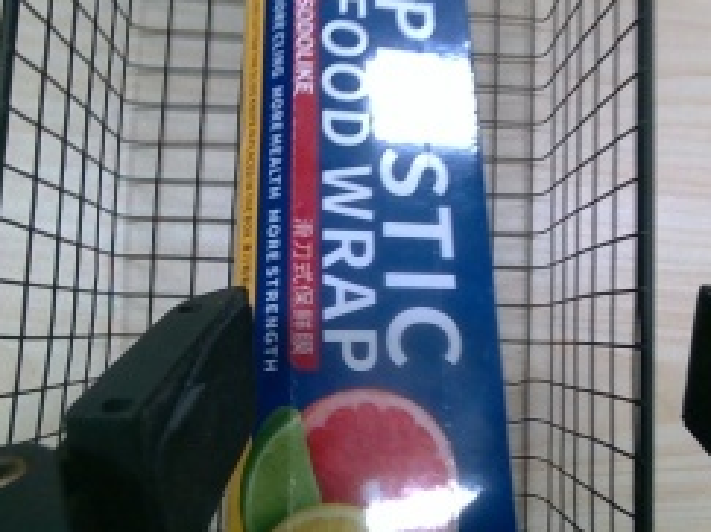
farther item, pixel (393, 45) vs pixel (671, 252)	pixel (671, 252)
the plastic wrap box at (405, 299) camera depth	122 mm
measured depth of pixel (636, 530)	136 mm
